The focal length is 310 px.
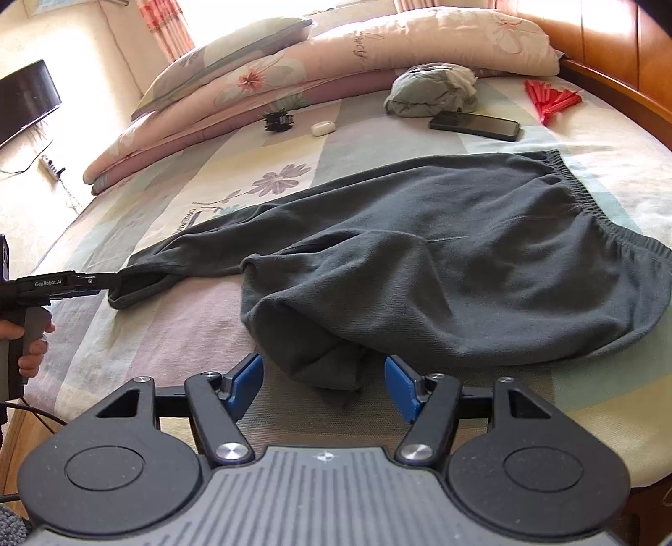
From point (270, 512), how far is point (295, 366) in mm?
164

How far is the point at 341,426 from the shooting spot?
0.204 m

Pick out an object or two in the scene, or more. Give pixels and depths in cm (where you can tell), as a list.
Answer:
- elastic waistband (590,202)
- red folded fan (550,101): 43.5 cm
- small white oval case (322,128): 58.9 cm
- crumpled light grey garment (433,95): 48.9 cm
- black smartphone (475,125): 44.1 cm

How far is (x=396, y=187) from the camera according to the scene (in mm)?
366

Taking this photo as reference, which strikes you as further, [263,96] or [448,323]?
[263,96]

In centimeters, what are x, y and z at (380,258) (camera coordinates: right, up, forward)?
(3.8, 2.2, 21.4)

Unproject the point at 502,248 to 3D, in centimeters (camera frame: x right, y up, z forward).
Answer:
(15.6, 3.6, 24.2)

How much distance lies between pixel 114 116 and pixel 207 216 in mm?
2220

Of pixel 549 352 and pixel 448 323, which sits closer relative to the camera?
pixel 549 352

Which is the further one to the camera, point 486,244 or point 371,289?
point 486,244

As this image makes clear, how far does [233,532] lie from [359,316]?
6.46 inches

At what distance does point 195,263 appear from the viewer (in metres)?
0.382

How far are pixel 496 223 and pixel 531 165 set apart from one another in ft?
0.502

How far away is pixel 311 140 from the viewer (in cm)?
59.3

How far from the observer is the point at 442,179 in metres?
0.342

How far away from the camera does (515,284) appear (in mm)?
226

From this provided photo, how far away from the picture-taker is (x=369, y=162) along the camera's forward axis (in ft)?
1.468

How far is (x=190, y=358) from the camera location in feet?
0.949
